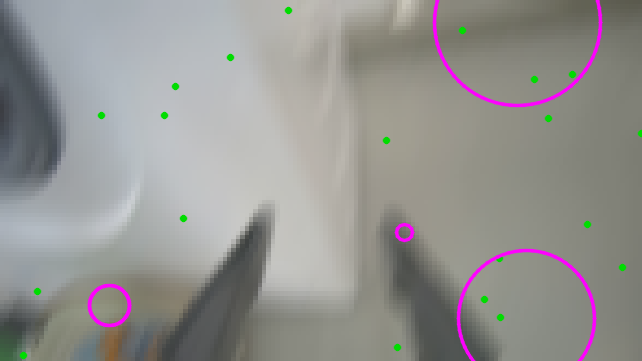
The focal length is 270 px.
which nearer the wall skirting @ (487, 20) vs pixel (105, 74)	pixel (105, 74)
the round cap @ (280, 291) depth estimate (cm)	31
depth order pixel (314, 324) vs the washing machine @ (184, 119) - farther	pixel (314, 324)
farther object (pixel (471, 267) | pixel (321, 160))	pixel (471, 267)
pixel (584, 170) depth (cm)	37
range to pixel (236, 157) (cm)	15
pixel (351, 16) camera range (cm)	70
